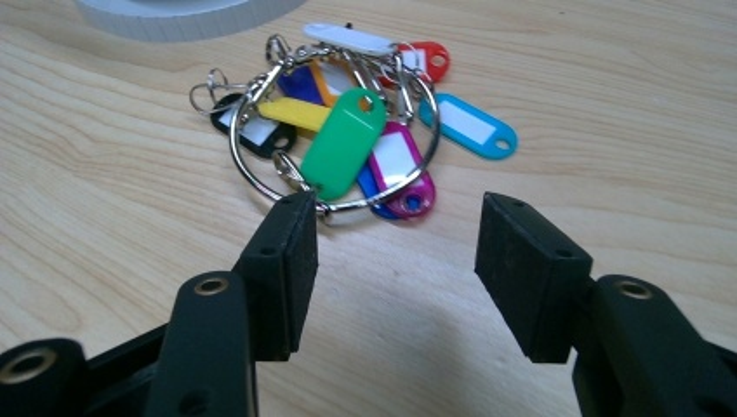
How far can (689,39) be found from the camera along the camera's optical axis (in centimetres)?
20.5

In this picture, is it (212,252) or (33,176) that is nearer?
(212,252)

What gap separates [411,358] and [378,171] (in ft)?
0.233

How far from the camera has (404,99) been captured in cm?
17.0

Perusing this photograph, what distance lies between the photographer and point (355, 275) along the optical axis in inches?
5.38

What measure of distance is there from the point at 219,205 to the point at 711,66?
9.84 inches

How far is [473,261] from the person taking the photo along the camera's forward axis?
139 millimetres

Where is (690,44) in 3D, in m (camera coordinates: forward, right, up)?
(0.202, 0.174, 0.088)

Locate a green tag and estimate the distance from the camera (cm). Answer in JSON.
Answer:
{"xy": [343, 143], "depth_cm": 15.0}

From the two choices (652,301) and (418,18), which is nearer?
(652,301)

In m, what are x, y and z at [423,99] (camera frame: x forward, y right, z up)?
(0.177, 0.026, 0.051)

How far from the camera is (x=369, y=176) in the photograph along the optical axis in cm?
15.4

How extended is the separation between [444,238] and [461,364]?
4.5 cm

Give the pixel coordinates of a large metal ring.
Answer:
[261,174]

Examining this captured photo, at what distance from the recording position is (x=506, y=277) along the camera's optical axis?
8.8 centimetres

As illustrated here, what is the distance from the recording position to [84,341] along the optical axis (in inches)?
4.95

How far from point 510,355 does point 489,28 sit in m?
0.176

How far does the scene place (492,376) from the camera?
11.9cm

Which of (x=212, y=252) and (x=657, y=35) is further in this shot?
(x=657, y=35)
